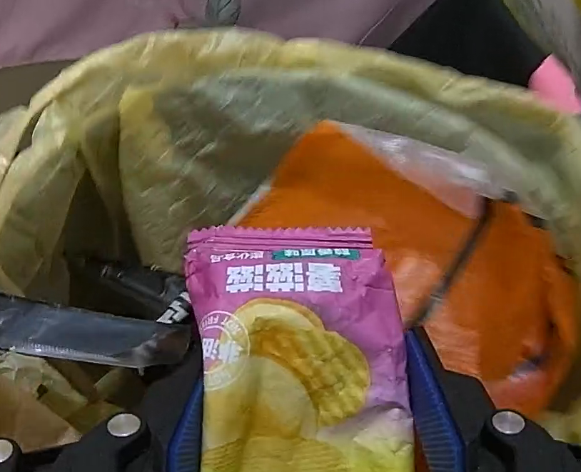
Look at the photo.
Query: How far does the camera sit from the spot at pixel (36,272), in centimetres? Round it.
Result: Close to 12 centimetres.
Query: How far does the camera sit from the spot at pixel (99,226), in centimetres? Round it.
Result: Close to 15 centimetres.
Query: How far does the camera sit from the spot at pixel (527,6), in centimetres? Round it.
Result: Close to 8 centimetres.
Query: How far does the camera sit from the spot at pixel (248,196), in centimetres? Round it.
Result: Close to 17 centimetres.
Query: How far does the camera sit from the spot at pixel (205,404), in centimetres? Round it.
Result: Close to 9 centimetres.
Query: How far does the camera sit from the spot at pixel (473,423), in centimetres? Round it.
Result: Close to 8 centimetres.
